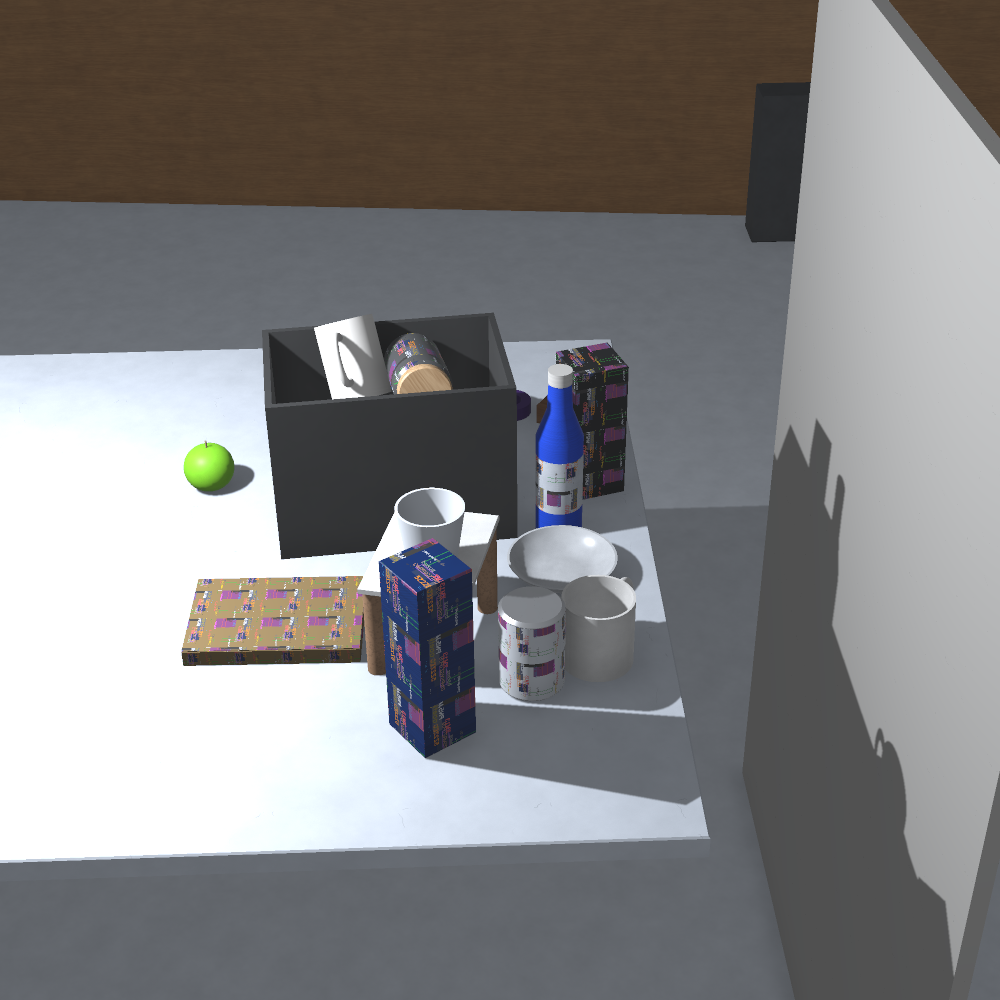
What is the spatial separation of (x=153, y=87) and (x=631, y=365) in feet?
6.20

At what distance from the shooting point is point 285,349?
6.733 ft

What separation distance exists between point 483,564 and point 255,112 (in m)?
3.56

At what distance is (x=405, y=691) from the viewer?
1.68 meters

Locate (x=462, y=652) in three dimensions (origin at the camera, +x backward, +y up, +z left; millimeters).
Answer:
(-1654, -158, 39)

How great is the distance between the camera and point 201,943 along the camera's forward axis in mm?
2685

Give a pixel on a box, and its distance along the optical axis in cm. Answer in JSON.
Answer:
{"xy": [600, 414], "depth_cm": 203.8}

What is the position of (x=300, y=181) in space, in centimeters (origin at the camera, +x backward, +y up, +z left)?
(-520.6, 104.1, 65.2)

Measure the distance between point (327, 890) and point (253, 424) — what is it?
93.9cm

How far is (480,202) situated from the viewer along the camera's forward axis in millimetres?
5198

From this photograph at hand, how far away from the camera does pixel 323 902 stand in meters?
2.76

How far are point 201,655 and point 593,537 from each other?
0.51m

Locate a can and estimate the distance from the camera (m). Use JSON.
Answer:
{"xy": [531, 643], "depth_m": 1.719}

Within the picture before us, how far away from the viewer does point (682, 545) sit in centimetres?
362.9

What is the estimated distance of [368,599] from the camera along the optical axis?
1750mm

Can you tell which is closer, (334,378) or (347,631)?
(347,631)

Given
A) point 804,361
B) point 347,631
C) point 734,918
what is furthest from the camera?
point 734,918

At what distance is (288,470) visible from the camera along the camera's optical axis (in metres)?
1.93
